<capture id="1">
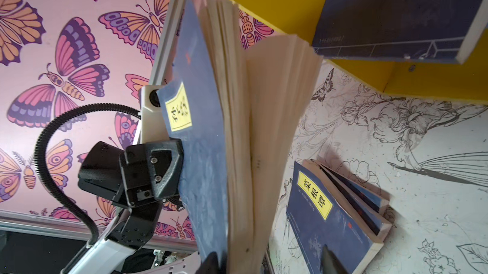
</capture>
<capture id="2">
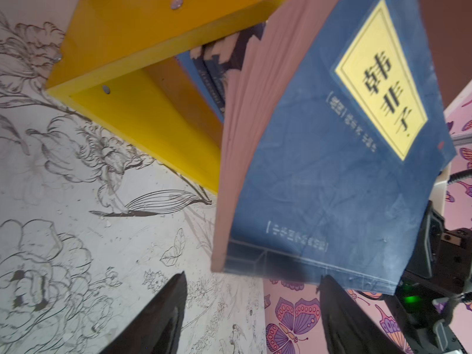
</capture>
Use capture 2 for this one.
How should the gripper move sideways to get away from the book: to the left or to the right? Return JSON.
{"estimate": "left"}
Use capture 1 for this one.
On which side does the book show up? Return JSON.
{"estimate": "right"}
